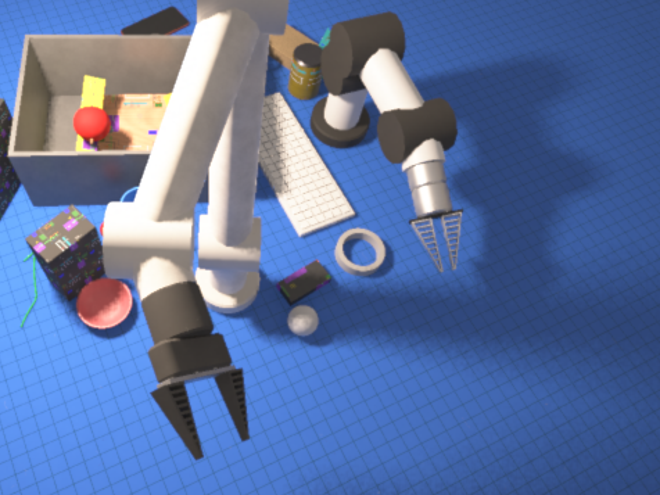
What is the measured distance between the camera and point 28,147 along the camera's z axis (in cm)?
110.3

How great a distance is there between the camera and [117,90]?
51.23 inches

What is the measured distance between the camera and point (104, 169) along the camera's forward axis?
1.078 meters

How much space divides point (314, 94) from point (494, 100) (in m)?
0.442

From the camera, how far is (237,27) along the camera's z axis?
66.4 centimetres

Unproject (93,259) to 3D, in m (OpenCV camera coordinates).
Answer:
(-0.431, 0.023, 1.040)

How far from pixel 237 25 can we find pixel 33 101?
701 mm

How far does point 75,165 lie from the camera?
1055 mm

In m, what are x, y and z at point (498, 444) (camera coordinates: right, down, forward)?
(0.296, 0.352, 1.097)

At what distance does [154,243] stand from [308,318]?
464 mm

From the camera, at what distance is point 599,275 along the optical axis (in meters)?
1.310

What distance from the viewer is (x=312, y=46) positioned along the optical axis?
133.6cm

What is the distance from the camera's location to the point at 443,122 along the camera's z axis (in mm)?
1118

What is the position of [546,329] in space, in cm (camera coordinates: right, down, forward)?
(42.0, 16.2, 122.7)

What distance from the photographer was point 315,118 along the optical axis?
133.7 cm

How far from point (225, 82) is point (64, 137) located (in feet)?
2.381

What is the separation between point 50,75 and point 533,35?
1.205 m
